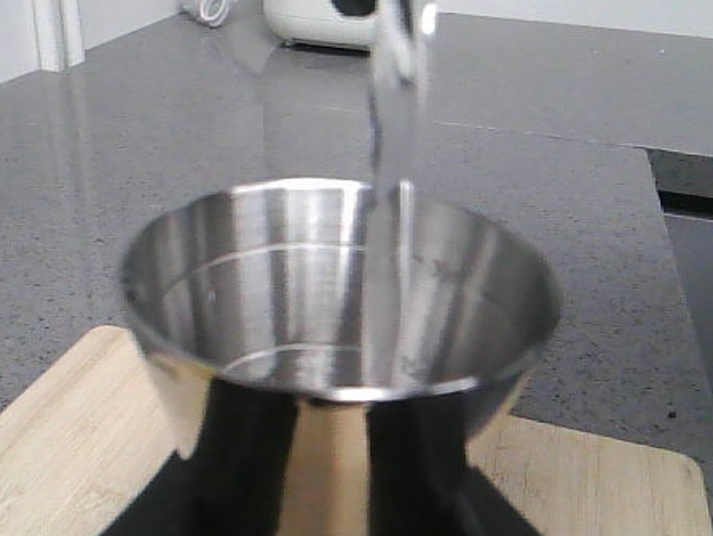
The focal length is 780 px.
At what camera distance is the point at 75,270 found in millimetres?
461

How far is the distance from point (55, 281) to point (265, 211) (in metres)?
0.38

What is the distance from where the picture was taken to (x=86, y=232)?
1.661ft

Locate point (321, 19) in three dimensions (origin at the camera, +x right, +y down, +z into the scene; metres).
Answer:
(-0.043, -0.302, 0.955)

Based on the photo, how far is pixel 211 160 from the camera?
2.091ft

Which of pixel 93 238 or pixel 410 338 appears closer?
pixel 410 338

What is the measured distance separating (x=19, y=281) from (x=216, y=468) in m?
0.41

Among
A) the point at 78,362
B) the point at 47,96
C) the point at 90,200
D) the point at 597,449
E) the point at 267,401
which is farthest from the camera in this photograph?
the point at 47,96

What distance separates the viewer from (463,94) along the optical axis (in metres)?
0.86

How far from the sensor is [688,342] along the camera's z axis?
44.3 cm

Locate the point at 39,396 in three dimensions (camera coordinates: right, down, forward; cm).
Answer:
(-13.4, 5.4, 32.8)

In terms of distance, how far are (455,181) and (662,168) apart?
0.758 ft

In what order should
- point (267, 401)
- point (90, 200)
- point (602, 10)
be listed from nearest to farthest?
point (267, 401) → point (90, 200) → point (602, 10)

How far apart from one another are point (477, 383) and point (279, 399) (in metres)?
0.02

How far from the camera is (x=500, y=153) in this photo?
2.290 ft

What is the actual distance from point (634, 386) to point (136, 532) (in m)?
0.36

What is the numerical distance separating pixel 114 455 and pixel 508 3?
1.12m

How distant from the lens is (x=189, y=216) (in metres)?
0.09

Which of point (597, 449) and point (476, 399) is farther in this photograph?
point (597, 449)

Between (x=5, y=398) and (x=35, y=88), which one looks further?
(x=35, y=88)

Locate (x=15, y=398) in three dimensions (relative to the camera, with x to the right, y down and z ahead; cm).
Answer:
(-15.5, 5.9, 35.2)

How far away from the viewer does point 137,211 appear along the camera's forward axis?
539 mm

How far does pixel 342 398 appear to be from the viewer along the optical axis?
2.48 inches
